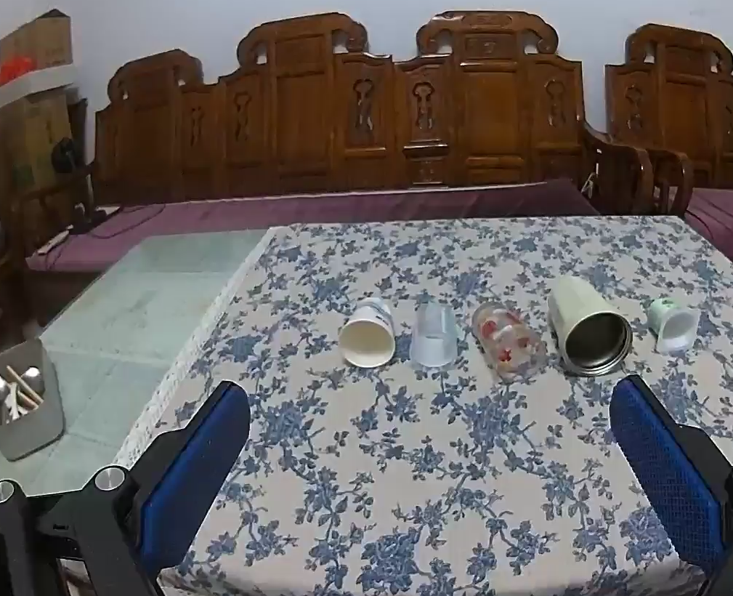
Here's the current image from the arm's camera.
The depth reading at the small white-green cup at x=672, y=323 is 49 cm.
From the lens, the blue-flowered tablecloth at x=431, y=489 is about 40 cm away.
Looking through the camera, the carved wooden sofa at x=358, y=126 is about 156 cm away.
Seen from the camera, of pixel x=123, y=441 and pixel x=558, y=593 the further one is pixel x=123, y=441.
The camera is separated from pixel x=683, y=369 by 47 cm.
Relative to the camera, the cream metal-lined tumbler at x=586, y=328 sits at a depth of 49 cm.
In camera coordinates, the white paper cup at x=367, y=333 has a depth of 56 cm.
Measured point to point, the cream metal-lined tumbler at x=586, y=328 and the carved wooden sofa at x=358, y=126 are 130 cm apart.
